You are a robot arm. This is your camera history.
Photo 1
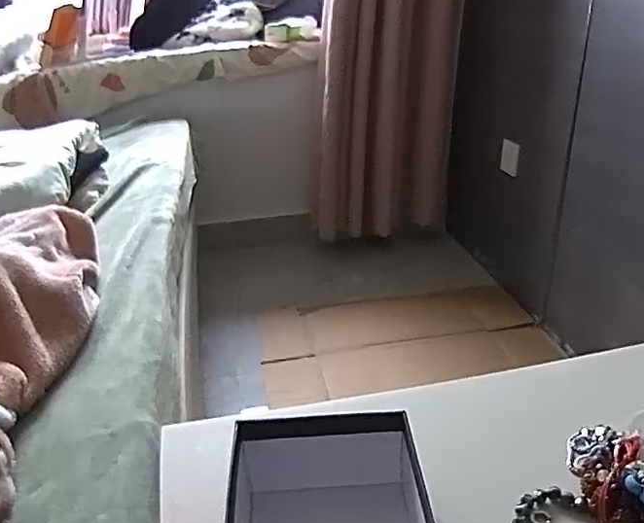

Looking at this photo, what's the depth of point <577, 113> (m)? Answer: 1.17
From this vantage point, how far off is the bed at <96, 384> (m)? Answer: 0.49
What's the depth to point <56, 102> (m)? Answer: 1.64
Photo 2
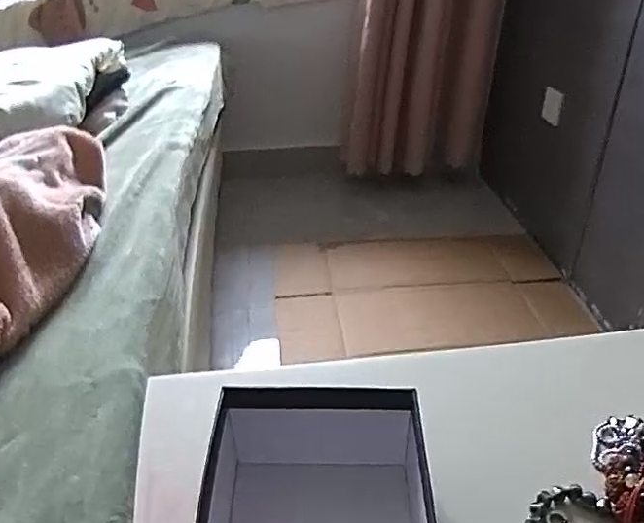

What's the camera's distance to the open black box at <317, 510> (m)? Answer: 0.30
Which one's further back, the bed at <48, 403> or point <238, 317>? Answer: point <238, 317>
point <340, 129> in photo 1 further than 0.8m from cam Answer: Yes.
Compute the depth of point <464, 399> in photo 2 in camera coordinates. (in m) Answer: 0.37
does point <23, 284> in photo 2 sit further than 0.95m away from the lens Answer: No.
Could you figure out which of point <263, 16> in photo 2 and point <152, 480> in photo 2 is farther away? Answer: point <263, 16> in photo 2
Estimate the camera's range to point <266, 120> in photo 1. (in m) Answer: 1.79
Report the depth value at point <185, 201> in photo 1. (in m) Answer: 1.23
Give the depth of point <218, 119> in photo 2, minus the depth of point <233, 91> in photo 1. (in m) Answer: -0.30
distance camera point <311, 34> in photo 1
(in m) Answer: 1.73
